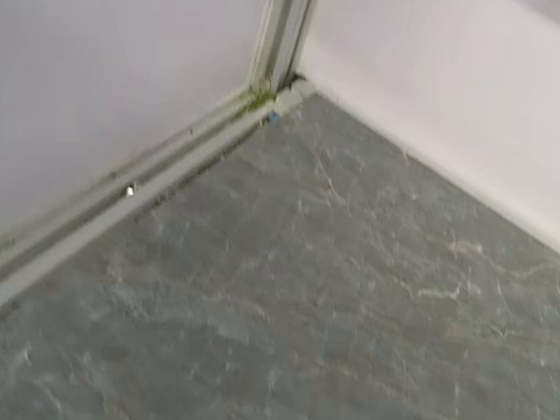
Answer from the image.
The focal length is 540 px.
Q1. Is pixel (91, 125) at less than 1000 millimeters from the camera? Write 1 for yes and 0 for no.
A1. 1

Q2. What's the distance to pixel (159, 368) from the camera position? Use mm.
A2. 337 millimeters

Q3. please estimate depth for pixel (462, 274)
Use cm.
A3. 43.9 centimeters

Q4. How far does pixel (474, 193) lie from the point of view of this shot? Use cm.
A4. 51.7 centimeters

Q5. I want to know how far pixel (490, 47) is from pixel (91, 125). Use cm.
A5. 33.3 centimeters

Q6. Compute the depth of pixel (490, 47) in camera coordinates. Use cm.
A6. 46.7 centimeters

